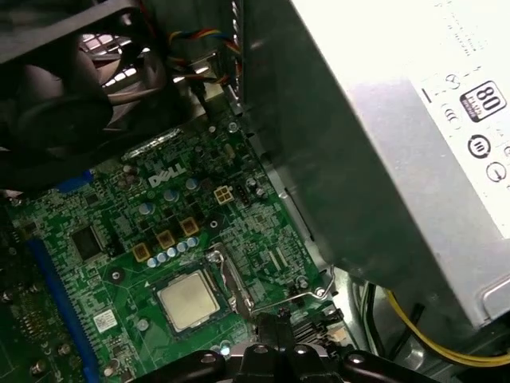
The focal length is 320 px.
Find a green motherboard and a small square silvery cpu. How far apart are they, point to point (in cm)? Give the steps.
Green motherboard: pixel (119, 240), depth ≈ 21.8 cm
Small square silvery cpu: pixel (188, 302), depth ≈ 21.0 cm
Gap in the image plane ≈ 6.3 cm
Depth gap = 21.8 - 21.0 = 0.8 cm
Straight-line distance = √(gap in the image plane² + depth gap²) = √(6.3² + 0.8²) = 6.4 cm
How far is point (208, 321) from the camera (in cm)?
21.3
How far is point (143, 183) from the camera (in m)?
0.22
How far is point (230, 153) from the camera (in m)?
0.23
